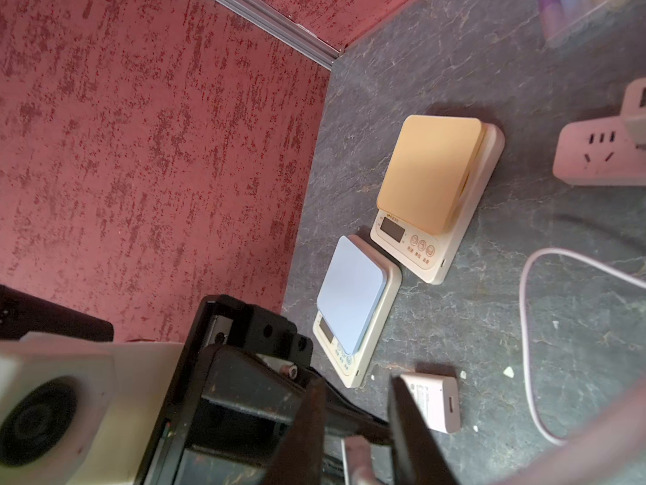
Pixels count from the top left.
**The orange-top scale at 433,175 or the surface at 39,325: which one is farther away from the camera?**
It would be the orange-top scale at 433,175.

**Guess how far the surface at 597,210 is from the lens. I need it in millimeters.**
It's about 219 millimeters away.

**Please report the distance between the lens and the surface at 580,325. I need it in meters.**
It's about 0.22 meters away.

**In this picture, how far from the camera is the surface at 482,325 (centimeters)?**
29 centimeters, roughly.

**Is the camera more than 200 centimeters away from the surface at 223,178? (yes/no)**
No

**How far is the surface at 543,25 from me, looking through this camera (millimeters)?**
It's roughly 262 millimeters from the lens.

